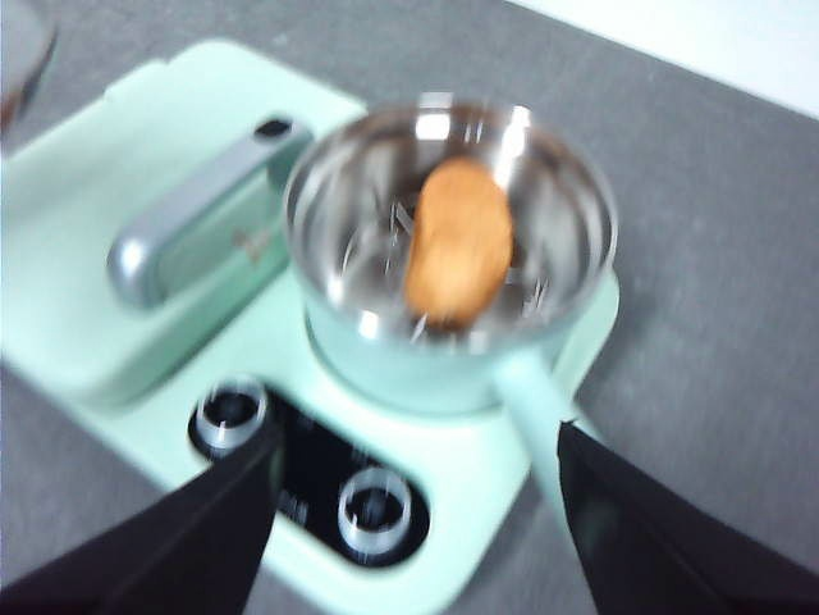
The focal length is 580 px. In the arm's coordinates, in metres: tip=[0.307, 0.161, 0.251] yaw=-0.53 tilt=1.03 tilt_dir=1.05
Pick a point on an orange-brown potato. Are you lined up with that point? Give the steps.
Orange-brown potato: pixel (457, 240)
Spot straight below the gripper: (421, 605)
Gap right in the picture ≈ 0.016 m
Gap up in the picture ≈ 0.133 m
Picture right, in the arm's axes = (cos(yaw), sin(yaw)) = (cos(-0.53), sin(-0.53)) = (0.863, -0.506)
Picture up, in the arm's axes = (-sin(yaw), cos(yaw)) = (0.506, 0.863)
Move = gap right · picture right + gap up · picture up = 0.016 · (0.863, -0.506) + 0.133 · (0.506, 0.863) = (0.081, 0.107) m
Target = tip + move = (0.307, 0.161) + (0.081, 0.107) = (0.388, 0.268) m
Distance to move = √(0.081² + 0.107²) = 0.134 m
Lined up (within 0.02 m)? 0.134 ≥ 0.02, so no
